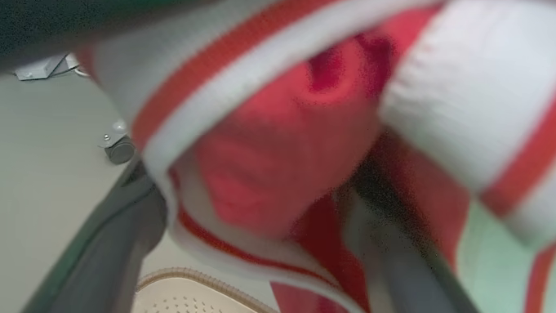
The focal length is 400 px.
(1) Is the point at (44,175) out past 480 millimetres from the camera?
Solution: yes
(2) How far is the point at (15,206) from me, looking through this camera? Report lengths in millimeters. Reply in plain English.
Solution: 755 millimetres or so.
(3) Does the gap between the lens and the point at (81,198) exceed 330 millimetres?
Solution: yes
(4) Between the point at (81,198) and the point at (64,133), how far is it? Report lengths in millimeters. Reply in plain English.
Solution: It comes to 221 millimetres.
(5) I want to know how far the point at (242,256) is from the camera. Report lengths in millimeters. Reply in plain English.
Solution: Its depth is about 92 millimetres.
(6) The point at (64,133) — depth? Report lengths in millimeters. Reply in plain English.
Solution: Roughly 907 millimetres.
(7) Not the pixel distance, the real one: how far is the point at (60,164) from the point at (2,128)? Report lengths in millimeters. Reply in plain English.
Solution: ~222 millimetres
